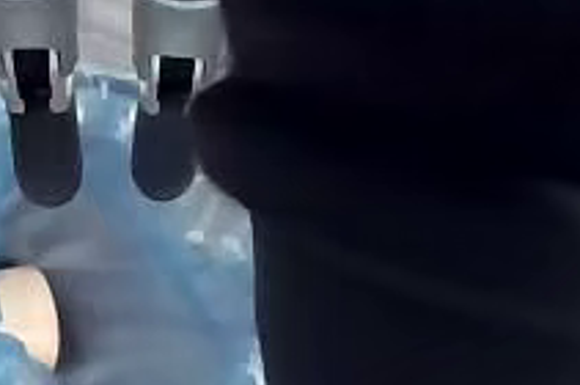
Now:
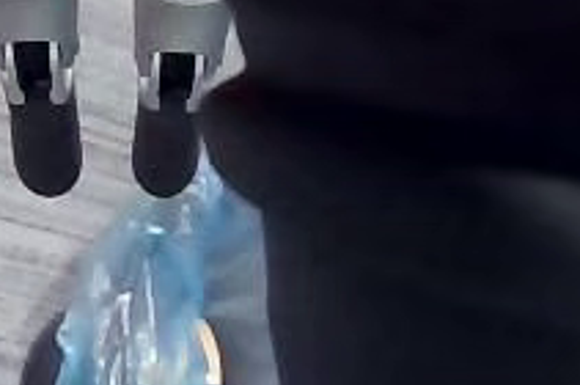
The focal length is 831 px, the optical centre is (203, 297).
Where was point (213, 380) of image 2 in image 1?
[10, 331]
